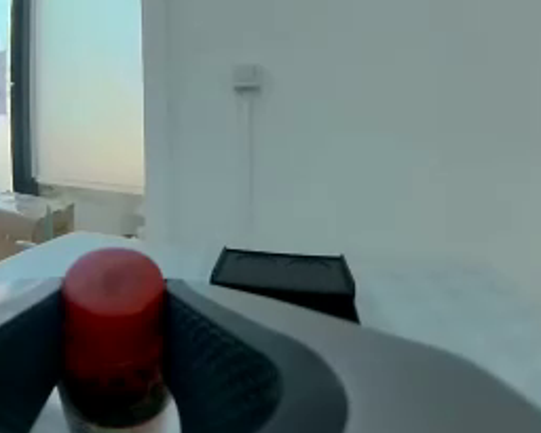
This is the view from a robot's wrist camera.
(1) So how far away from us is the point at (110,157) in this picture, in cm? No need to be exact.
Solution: Close to 146 centimetres.
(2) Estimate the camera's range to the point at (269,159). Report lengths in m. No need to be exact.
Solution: It's roughly 1.06 metres from the lens.
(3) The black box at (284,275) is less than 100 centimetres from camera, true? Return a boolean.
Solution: True
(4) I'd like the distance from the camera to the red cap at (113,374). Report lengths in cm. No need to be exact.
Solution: 9 centimetres.
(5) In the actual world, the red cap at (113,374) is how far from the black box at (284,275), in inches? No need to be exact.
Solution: Around 21 inches.
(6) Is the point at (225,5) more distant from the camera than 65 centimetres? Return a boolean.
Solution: True
